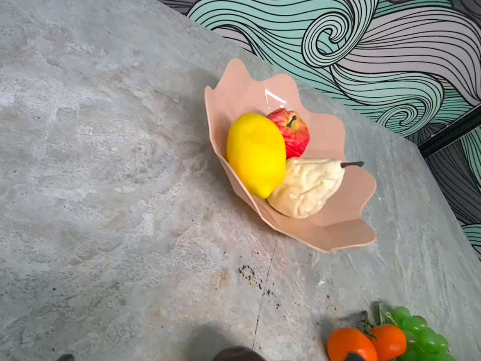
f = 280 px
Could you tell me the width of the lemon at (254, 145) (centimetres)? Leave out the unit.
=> 5.9
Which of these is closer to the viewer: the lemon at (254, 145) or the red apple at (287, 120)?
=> lemon
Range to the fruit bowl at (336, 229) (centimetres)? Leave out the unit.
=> 32.8
